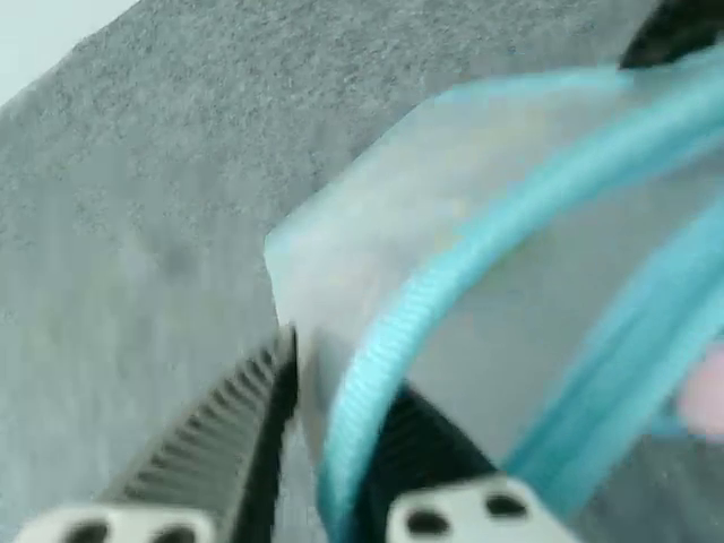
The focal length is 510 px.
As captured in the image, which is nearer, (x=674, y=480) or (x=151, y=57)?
(x=674, y=480)

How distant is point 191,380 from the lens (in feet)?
0.93

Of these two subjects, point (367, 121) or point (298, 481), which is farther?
point (367, 121)

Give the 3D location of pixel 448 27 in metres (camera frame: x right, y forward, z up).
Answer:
(0.055, 0.322, 0.154)

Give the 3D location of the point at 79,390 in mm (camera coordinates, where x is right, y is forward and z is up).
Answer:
(-170, 311, -71)

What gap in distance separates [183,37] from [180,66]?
0.091ft

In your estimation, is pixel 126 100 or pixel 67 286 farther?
pixel 126 100

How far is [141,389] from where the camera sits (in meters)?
0.29

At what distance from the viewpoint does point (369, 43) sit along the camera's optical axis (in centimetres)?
33.8

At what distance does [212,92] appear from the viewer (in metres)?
0.37

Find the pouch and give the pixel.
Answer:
(453,204)

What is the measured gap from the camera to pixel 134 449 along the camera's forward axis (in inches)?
11.14

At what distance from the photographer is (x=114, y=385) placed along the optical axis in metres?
0.30

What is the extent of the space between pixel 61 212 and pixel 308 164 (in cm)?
19.6

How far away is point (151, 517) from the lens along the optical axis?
0.07 meters

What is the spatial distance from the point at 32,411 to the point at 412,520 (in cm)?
33.2

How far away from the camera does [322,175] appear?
0.31m
